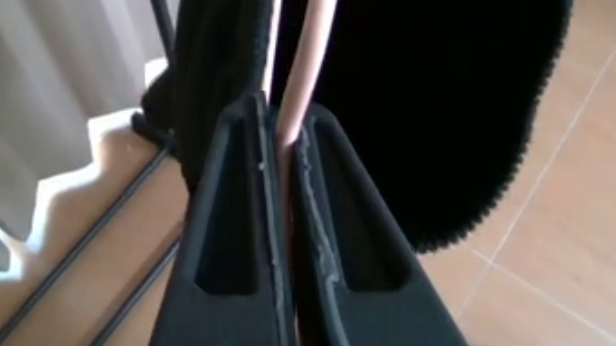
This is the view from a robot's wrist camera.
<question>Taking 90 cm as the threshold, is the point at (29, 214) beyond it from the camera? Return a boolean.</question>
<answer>True</answer>
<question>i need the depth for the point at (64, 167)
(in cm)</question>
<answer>Around 120.7 cm</answer>
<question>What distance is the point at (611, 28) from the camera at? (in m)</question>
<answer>Around 1.525 m</answer>
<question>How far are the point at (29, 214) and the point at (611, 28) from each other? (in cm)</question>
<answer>Around 143.2 cm</answer>
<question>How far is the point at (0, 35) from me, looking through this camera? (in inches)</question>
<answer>Around 32.6 in</answer>
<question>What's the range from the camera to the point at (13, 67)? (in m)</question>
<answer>Around 0.896 m</answer>
